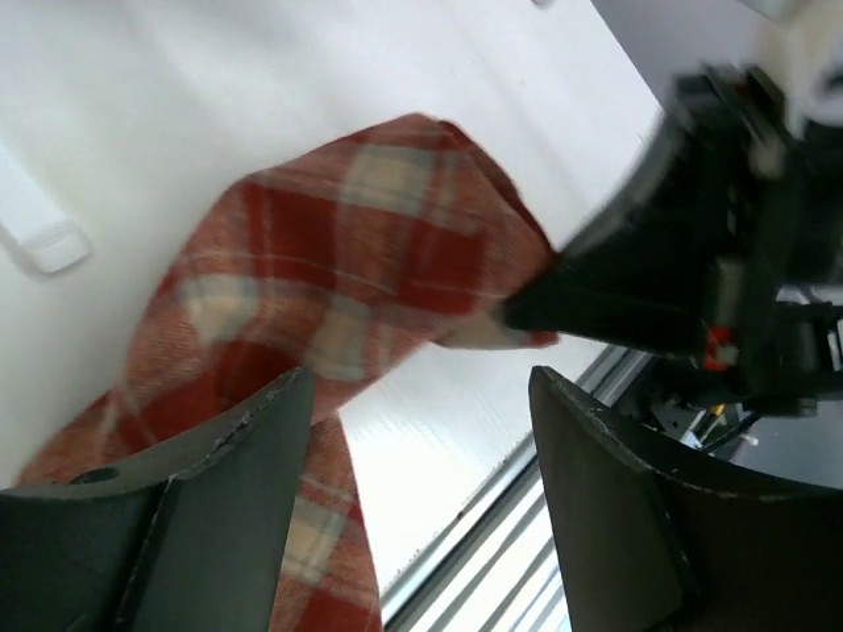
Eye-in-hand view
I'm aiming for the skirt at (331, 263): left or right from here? Left
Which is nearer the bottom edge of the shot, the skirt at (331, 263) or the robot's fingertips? The robot's fingertips
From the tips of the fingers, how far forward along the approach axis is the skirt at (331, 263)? 11.0 centimetres
